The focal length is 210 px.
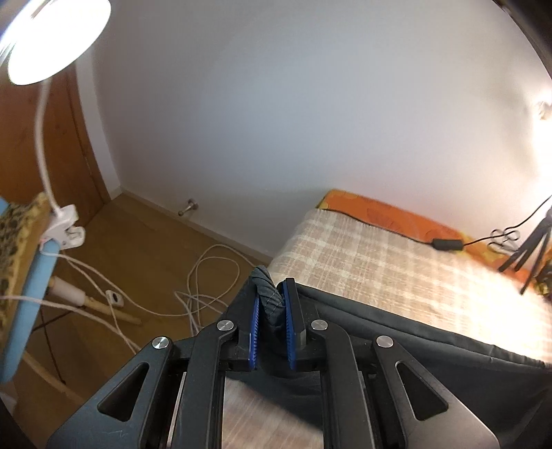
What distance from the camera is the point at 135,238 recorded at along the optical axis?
79.7cm

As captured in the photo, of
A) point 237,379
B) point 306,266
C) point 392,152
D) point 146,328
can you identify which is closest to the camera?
point 237,379

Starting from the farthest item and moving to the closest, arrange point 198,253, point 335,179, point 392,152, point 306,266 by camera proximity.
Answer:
point 198,253 > point 335,179 > point 392,152 > point 306,266

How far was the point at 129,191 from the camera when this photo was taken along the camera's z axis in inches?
38.89

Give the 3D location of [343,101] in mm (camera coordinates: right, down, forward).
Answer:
(134, -241, 327)

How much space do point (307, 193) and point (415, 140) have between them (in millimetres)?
276

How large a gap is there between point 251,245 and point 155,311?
39.9cm

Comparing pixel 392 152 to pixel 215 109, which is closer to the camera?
pixel 392 152

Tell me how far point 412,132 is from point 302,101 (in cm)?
22.2

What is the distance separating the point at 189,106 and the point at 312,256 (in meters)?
0.513

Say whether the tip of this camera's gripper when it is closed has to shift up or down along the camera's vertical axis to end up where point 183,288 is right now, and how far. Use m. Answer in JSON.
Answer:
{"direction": "down", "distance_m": 0.158}

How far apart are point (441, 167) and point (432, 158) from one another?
2.7cm

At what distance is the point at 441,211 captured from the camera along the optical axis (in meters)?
0.336

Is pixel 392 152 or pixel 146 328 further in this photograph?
pixel 146 328

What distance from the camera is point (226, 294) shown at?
0.630 meters

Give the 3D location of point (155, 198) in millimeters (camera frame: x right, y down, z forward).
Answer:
(-536, -145, 868)

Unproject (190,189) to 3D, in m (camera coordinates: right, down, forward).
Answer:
(-0.286, -0.141, 0.700)

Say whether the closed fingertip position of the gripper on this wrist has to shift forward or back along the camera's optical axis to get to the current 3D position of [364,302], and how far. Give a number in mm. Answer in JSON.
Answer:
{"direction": "forward", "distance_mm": 97}

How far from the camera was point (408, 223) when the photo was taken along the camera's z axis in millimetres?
340

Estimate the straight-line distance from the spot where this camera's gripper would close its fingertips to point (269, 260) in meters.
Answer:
0.582

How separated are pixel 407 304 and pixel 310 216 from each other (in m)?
0.211

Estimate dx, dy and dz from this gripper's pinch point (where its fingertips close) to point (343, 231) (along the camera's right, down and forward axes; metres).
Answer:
(0.115, -0.032, 0.195)

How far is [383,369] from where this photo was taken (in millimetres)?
47

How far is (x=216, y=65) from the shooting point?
14.80 inches

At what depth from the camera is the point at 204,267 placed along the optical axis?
0.703m

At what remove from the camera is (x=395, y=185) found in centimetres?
37.2

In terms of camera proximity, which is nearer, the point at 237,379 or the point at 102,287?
the point at 237,379
